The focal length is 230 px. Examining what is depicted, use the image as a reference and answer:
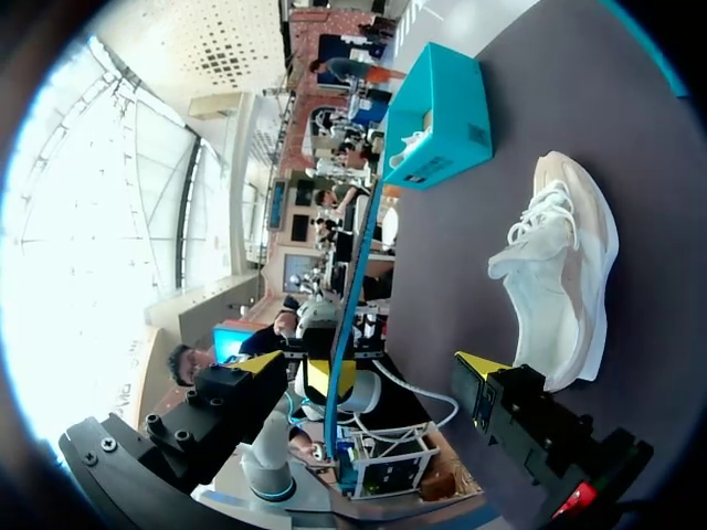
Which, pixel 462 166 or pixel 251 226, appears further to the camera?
pixel 251 226

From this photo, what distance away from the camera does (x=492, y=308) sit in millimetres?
382

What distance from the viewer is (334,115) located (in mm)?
4914

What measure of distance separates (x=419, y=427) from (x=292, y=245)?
612.4cm

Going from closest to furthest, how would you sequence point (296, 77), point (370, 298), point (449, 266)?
point (449, 266)
point (370, 298)
point (296, 77)

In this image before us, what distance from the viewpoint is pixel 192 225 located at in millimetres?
6164

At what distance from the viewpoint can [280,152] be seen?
6.037m

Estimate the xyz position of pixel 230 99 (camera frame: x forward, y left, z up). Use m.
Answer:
(4.470, 4.075, 5.016)

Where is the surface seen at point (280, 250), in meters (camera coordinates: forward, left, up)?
(6.756, 2.753, 0.655)

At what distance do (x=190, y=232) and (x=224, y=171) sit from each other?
7.869 ft

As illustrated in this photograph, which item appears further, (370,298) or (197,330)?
(197,330)

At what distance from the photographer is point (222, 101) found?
173.34 inches

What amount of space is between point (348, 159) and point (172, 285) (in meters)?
6.733

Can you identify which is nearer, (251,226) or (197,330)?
(197,330)

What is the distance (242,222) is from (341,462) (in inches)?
285.99

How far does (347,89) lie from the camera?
4.943 meters

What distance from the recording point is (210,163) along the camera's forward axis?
5836 millimetres

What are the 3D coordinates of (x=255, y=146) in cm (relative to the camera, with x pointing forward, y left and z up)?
(593.1, 359.6, 394.9)

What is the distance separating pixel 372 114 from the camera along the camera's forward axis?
4.045 m

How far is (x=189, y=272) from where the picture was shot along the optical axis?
6376 mm

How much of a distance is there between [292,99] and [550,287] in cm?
725.3

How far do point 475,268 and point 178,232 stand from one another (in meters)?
8.534

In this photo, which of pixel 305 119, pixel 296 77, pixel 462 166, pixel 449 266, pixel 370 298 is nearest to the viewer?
pixel 462 166
